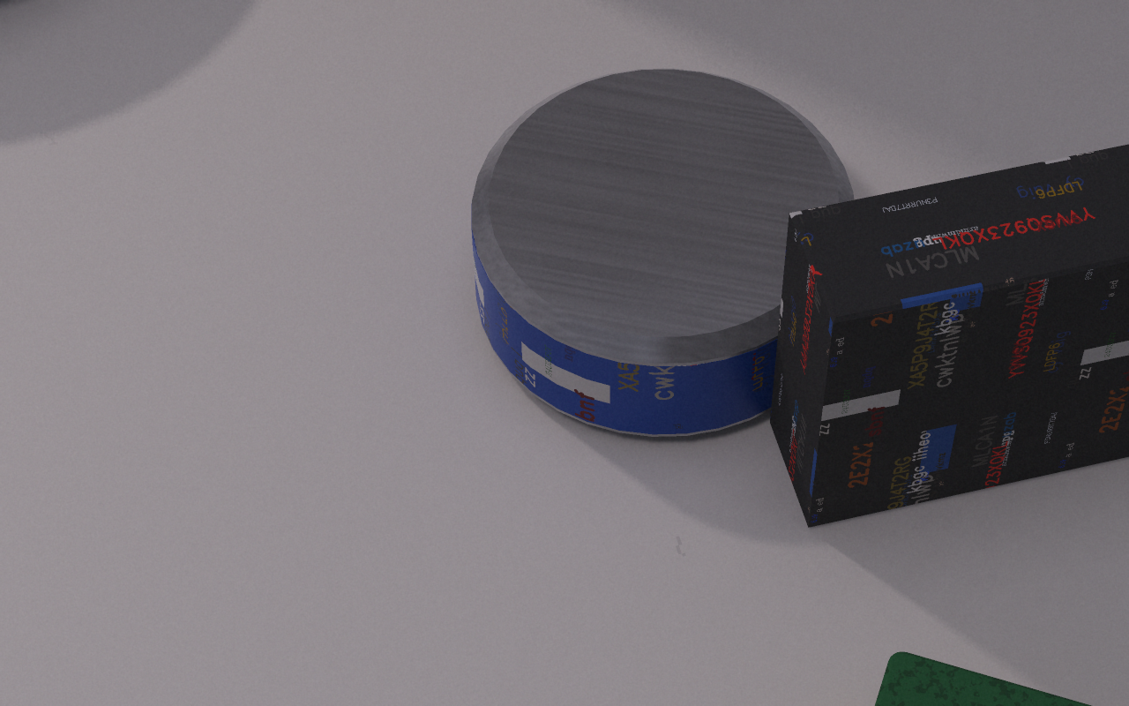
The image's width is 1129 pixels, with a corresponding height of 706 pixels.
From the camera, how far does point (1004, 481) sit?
0.54 m

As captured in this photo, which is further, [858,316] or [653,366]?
[653,366]

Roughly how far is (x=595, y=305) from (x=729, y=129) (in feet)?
0.19

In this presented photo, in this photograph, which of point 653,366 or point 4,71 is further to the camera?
point 4,71

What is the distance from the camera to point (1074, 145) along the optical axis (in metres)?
0.59

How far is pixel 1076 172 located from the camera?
1.617 feet

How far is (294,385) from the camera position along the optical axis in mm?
555

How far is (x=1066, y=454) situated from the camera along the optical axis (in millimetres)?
532

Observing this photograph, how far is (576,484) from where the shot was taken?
53.8 centimetres

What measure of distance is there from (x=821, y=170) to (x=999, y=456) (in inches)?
2.94

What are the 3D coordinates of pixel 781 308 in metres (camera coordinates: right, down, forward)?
(0.045, -0.009, 0.513)

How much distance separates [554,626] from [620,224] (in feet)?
0.29

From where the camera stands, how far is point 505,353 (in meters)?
0.55

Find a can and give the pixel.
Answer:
(646, 246)

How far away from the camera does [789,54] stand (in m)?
0.61

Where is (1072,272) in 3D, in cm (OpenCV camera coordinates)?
(9.9, -1.6, 47.8)
